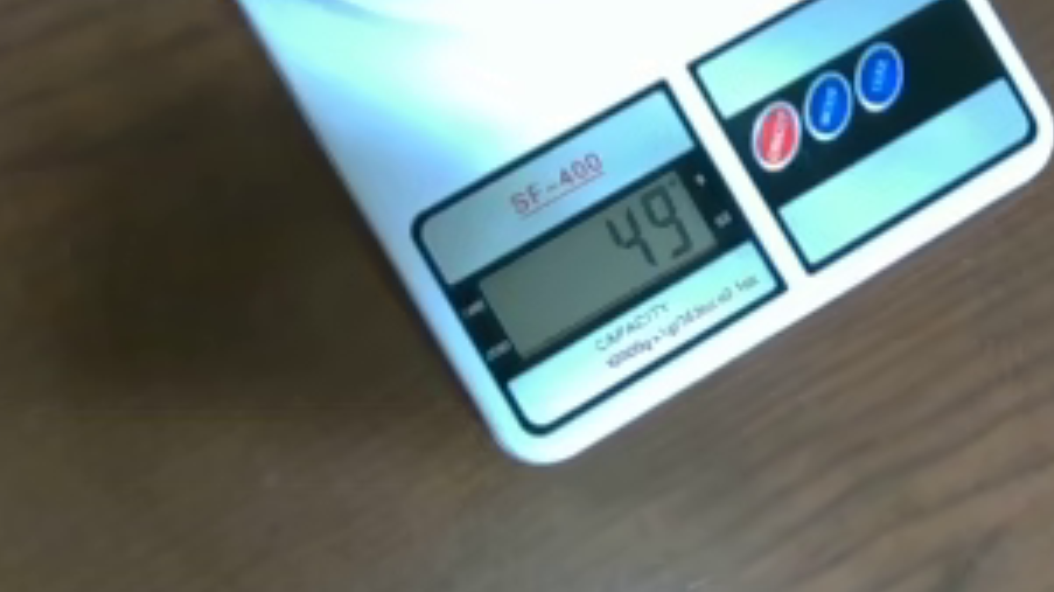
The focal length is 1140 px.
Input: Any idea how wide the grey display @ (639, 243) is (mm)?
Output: 20mm
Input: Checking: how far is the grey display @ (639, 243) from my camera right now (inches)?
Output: 10.0in
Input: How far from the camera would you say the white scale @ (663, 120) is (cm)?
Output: 25.6cm
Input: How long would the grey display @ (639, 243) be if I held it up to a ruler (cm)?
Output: 5.0cm
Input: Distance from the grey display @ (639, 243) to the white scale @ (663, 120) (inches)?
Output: 1.1in
